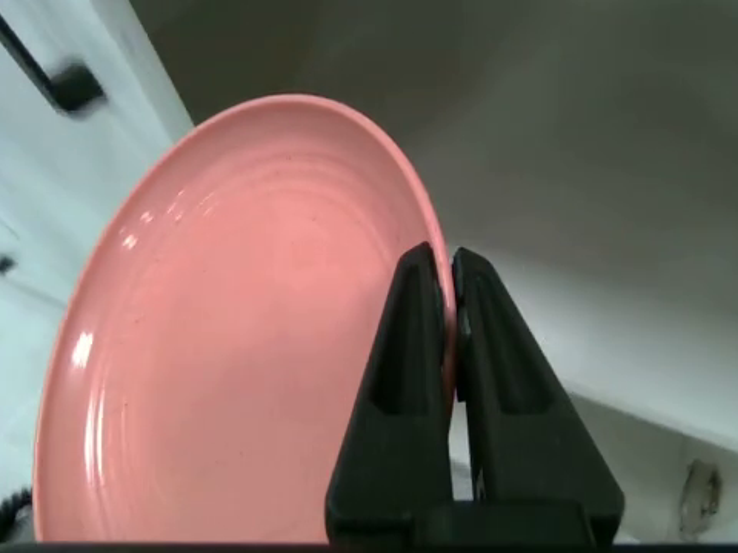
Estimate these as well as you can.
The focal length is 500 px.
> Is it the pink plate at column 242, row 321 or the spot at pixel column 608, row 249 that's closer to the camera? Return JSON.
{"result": "pink plate at column 242, row 321"}
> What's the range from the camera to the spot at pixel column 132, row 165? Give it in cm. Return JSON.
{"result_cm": 30.1}
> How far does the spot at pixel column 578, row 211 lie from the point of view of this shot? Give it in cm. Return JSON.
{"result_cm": 35.2}
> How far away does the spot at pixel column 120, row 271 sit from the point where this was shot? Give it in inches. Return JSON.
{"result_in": 7.5}
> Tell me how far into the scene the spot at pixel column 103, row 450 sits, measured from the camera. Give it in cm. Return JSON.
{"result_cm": 18.1}
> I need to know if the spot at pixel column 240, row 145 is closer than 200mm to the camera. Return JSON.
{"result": true}
